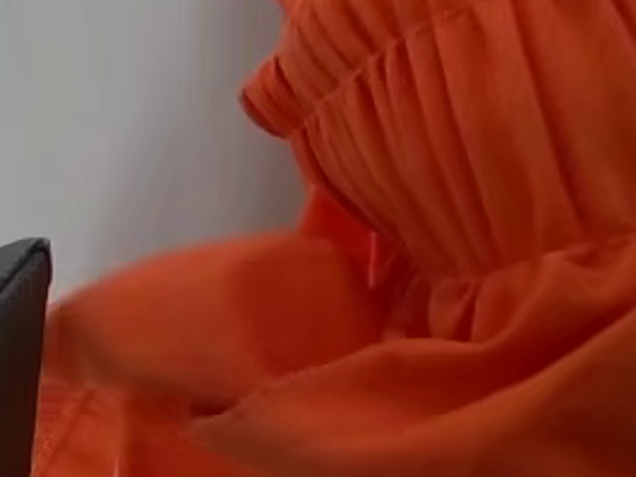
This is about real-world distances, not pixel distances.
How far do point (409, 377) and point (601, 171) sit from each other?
0.02m

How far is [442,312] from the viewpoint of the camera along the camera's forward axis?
0.07 m

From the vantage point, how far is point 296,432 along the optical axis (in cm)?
7.0

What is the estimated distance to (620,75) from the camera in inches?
2.66

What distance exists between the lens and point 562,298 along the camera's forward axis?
0.07m

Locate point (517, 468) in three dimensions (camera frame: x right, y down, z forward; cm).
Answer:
(1.3, 1.5, 6.5)

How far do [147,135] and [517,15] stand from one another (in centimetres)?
20.3

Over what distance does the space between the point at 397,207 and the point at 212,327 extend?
0.067 feet

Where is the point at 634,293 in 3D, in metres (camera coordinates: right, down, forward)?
(0.021, 0.004, 0.067)

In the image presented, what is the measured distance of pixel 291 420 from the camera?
71mm

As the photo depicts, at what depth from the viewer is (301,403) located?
71 mm

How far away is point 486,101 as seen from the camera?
0.225 ft

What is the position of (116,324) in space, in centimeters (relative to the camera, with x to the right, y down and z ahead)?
(-2.0, 0.8, 9.0)

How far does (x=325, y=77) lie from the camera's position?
77 mm

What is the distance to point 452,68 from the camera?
0.07 meters
